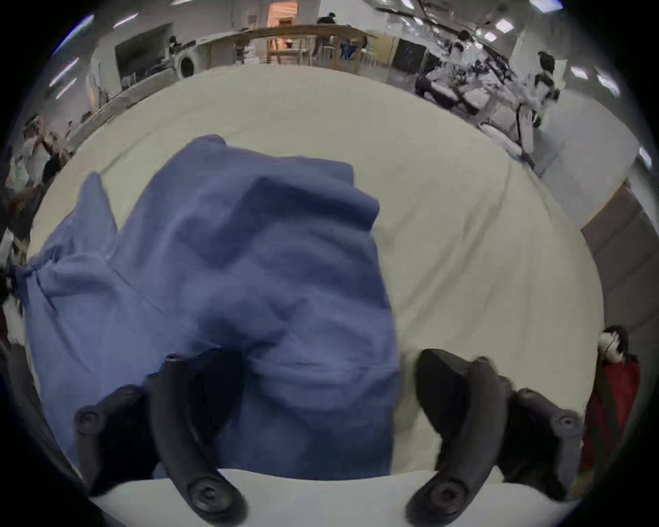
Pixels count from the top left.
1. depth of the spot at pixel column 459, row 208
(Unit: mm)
147
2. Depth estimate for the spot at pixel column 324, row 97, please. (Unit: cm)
23.4
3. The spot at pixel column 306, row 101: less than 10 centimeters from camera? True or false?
False
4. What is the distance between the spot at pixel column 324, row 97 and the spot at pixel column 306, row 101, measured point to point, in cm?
4.5
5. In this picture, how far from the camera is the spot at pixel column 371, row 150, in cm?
16.5
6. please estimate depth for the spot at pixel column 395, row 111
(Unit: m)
0.249
